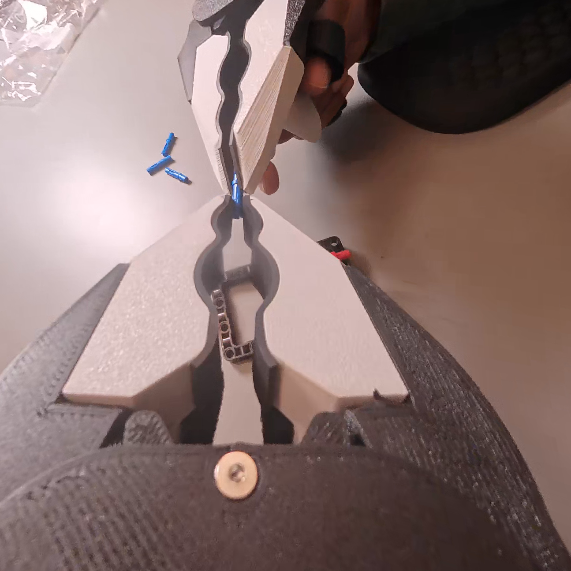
**How distant is pixel x=221, y=35 from pixel x=215, y=212 in millimetres?**
132 millimeters

**From where the camera sits, does pixel x=65, y=152 lie nearer than pixel x=405, y=294? (yes/no)**
no

**How far does pixel x=238, y=67 lie from the point of view of this shot in millimetres?**
171 millimeters

